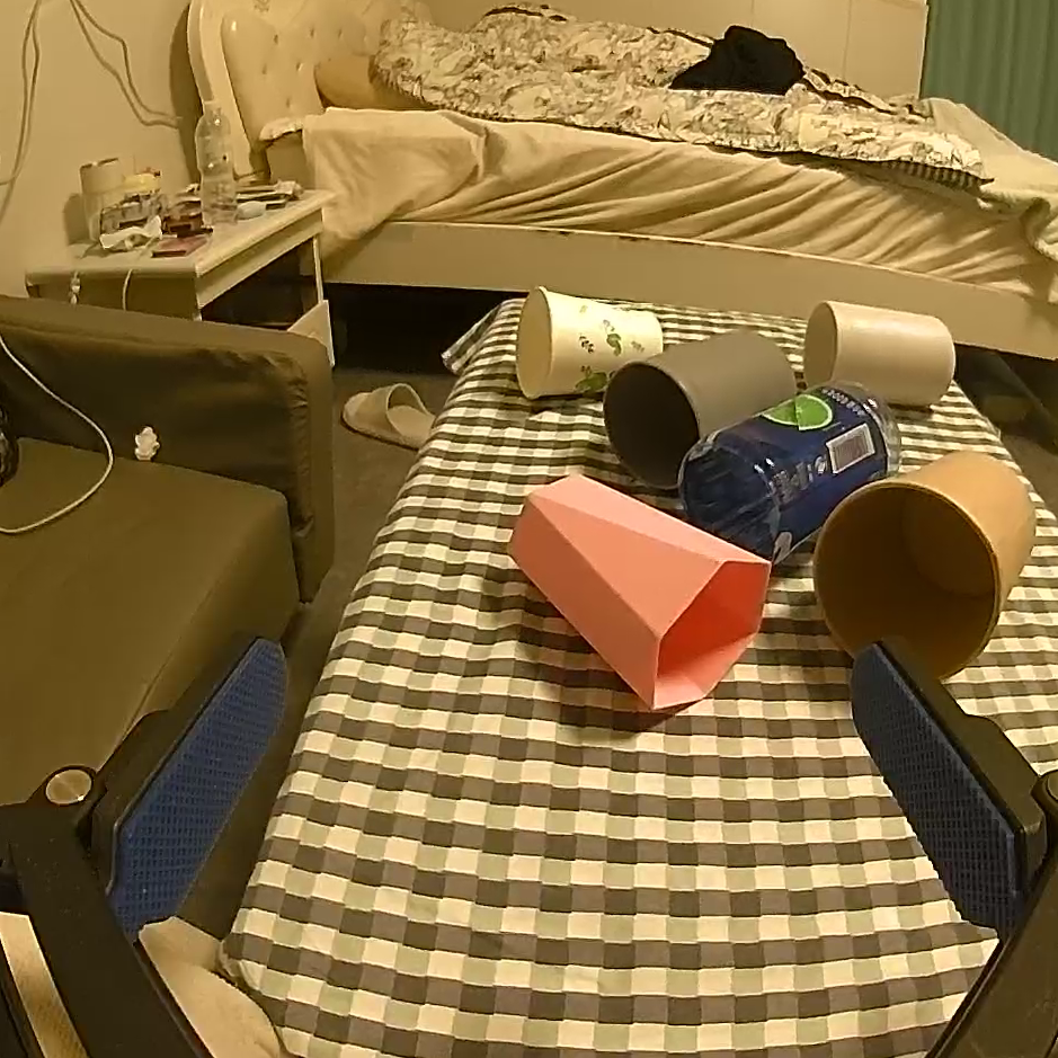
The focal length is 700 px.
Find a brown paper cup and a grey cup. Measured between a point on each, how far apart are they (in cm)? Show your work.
Brown paper cup: at (919, 559), depth ≈ 31.2 cm
Grey cup: at (732, 366), depth ≈ 37.1 cm
Offset in the image plane ≈ 13.2 cm
Depth offset = 37.1 - 31.2 = 5.9 cm
Total distance = √(offset in the image plane² + depth offset²) = √(13.2² + 5.9²) = 14.5 cm
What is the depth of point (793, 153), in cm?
122.7
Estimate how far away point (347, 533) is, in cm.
110.4
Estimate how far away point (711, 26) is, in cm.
231.5
